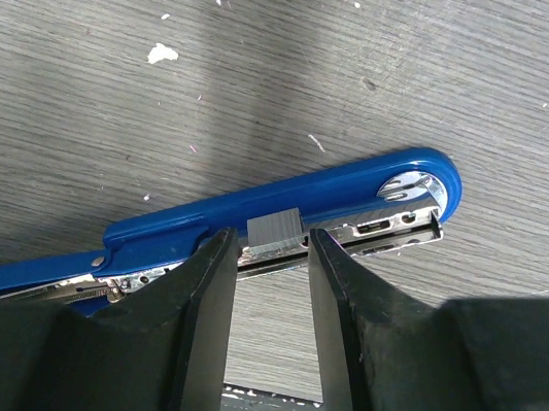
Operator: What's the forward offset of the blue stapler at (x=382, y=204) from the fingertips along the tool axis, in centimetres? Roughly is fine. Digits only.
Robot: 1
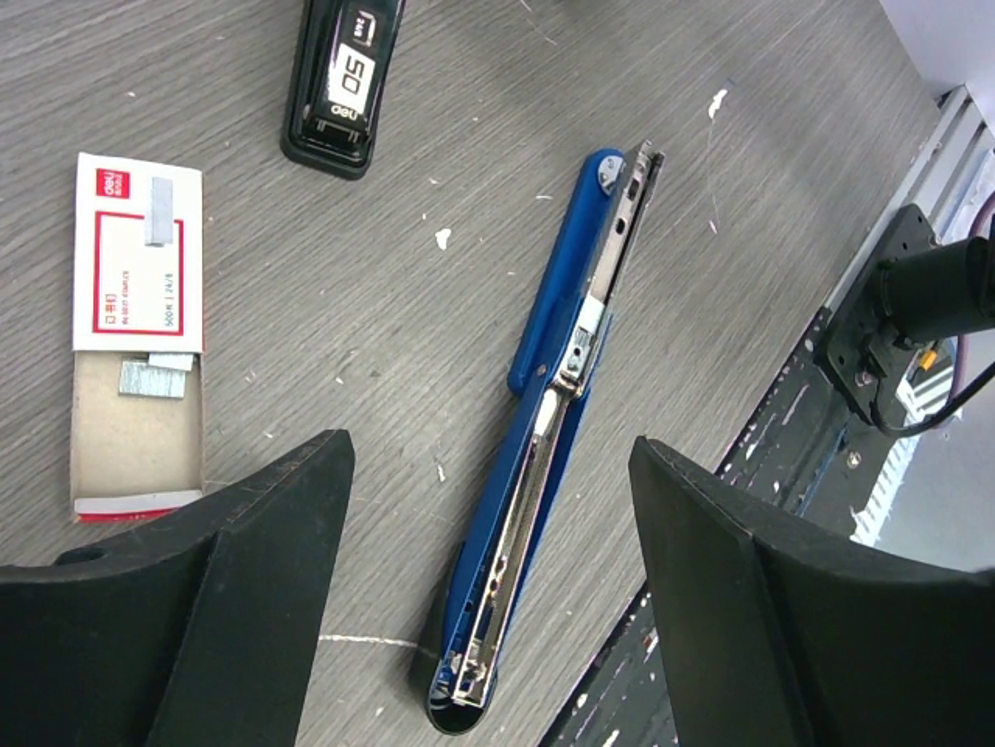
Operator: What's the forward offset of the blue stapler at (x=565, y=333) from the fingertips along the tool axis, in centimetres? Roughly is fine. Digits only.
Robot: 10
